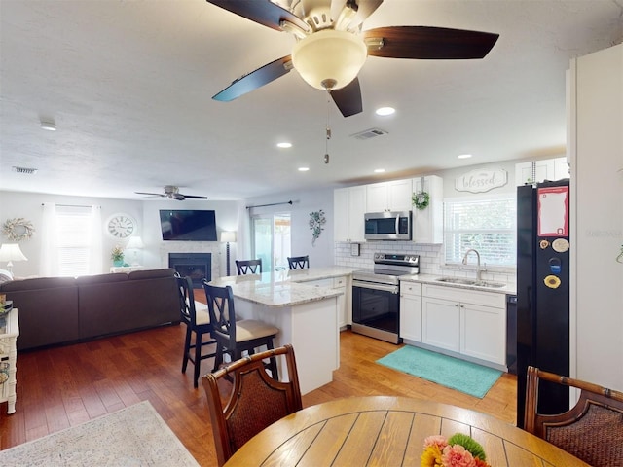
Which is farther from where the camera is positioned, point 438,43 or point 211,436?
point 211,436

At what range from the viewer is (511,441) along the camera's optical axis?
106cm

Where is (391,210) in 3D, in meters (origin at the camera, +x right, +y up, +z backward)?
(1.16, 0.33, -4.52)

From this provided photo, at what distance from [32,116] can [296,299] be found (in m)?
2.49

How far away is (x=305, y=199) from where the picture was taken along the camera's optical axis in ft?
20.7

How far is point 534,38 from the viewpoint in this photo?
1.44 meters

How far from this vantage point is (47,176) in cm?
475

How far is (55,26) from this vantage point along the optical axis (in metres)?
1.35

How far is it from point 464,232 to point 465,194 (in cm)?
50

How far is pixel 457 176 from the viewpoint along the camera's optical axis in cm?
416

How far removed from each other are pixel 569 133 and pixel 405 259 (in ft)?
10.5

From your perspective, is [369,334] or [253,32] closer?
[253,32]

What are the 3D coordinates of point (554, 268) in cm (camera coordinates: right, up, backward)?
(139, -20, -179)

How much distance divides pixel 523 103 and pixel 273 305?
230 cm

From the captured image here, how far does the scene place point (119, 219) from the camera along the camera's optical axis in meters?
7.86

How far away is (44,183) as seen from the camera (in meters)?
5.39

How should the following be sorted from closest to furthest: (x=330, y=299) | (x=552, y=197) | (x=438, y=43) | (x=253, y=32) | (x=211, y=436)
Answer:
(x=438, y=43) → (x=253, y=32) → (x=552, y=197) → (x=211, y=436) → (x=330, y=299)

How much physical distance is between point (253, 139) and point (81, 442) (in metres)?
2.70

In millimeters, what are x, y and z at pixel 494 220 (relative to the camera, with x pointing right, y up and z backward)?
(2271, 163, -3854)

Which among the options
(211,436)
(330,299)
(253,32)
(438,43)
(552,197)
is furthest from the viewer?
(330,299)

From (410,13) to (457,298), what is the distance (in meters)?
3.10

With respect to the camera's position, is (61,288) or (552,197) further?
(61,288)

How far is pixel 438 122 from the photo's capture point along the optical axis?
2500 millimetres
